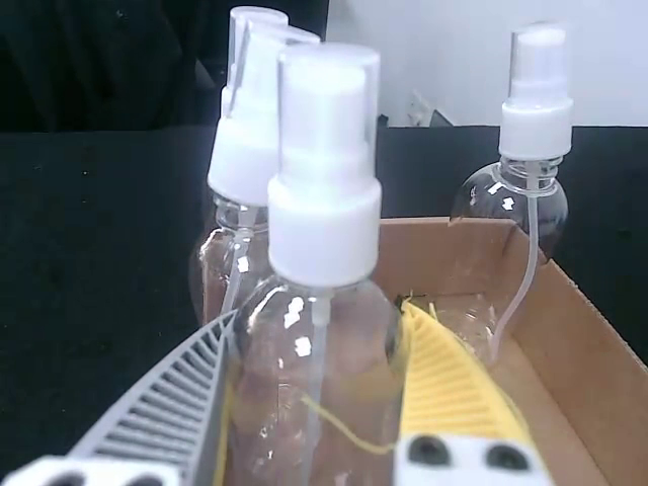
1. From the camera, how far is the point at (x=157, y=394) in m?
around 0.091 m
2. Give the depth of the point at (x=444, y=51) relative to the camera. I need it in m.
around 1.314 m
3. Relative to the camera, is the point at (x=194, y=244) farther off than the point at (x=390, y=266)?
yes
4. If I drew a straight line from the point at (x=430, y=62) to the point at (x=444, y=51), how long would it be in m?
around 0.083 m
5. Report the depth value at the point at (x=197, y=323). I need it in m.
around 0.246 m
